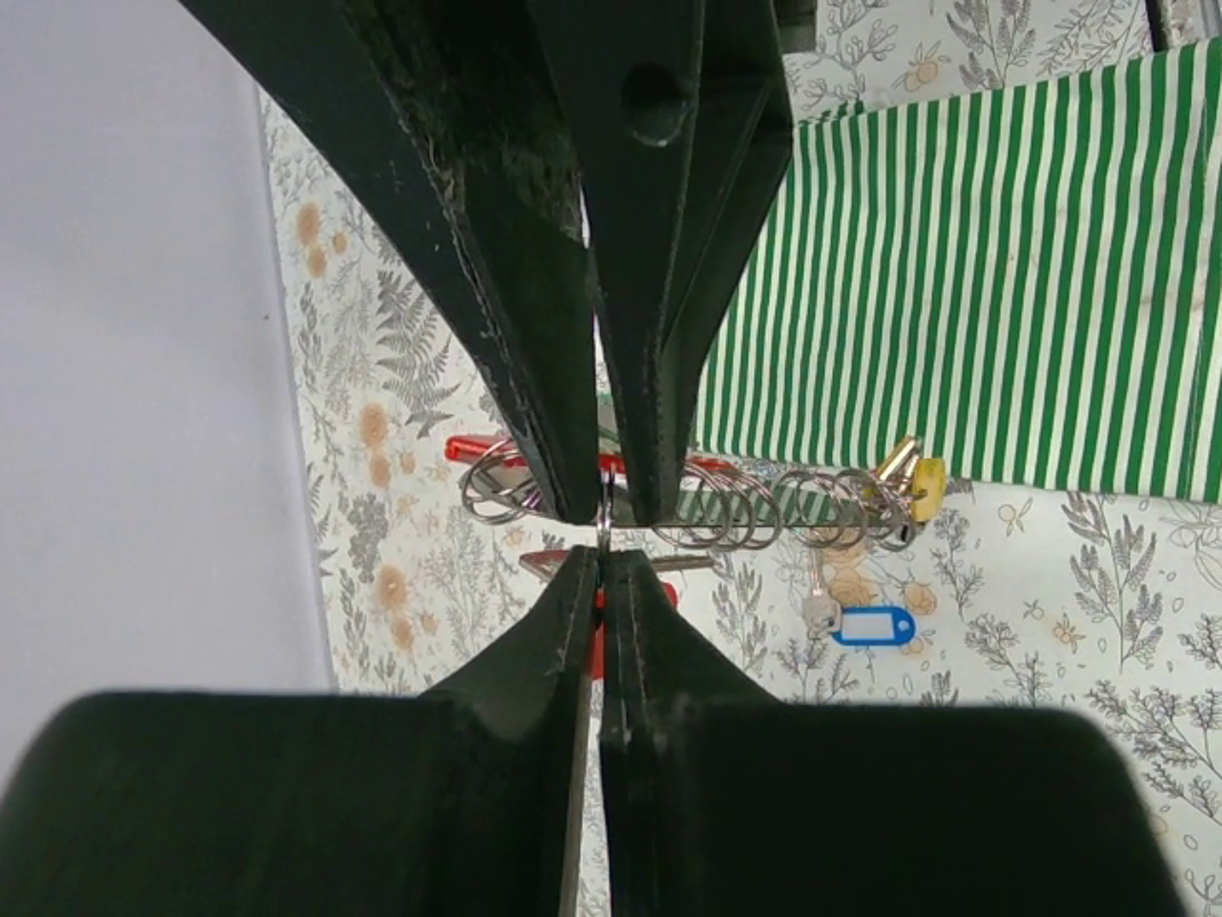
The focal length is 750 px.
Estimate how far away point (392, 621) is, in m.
0.668
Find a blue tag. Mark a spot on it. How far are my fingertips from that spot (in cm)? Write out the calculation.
Where the fingertips would meet: at (596, 561), depth ≈ 14.9 cm
Blue tag: at (867, 625), depth ≈ 41.9 cm
Forward = object depth - fingertip depth = 41.9 - 14.9 = 27.0 cm
Right of the fingertips ≈ 14.7 cm
Down from the fingertips ≈ 7.0 cm
Distance = sqrt(forward^2 + right^2 + down^2) = sqrt(27.0^2 + 14.7^2 + 7.0^2) = 31.5 cm
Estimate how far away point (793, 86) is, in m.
0.430
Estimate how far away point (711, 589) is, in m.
0.478
